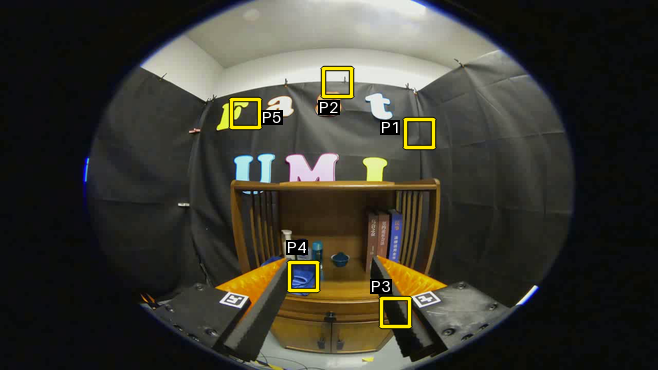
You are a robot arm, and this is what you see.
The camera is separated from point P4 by 45.3cm.
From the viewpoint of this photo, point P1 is 102.1cm away.
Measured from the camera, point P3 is 6.6cm away.
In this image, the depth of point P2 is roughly 105.2cm.
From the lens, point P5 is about 104.3cm away.
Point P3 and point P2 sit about 144.5cm from each other.
